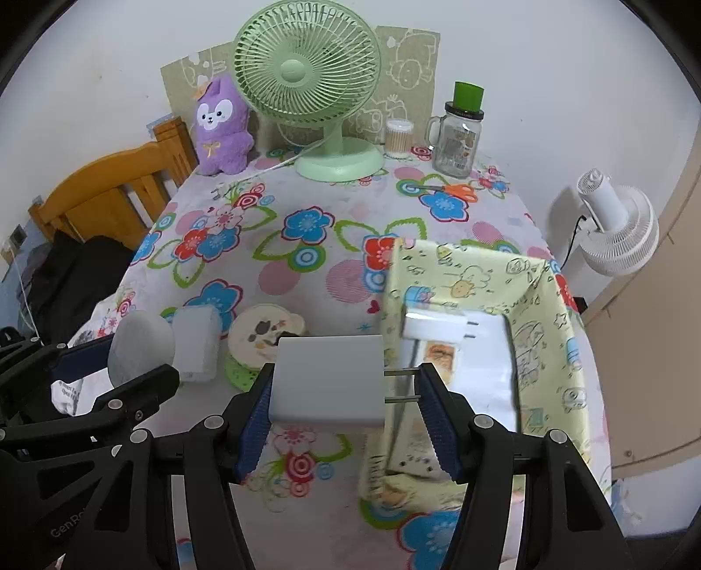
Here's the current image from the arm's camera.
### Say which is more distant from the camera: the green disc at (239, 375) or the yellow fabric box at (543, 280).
the green disc

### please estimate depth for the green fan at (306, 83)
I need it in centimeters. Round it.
27cm

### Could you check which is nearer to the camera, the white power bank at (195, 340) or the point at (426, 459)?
the point at (426, 459)

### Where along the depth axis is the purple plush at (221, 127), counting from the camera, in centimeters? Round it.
41cm

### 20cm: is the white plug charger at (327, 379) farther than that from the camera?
no

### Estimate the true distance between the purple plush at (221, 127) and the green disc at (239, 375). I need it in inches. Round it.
18in

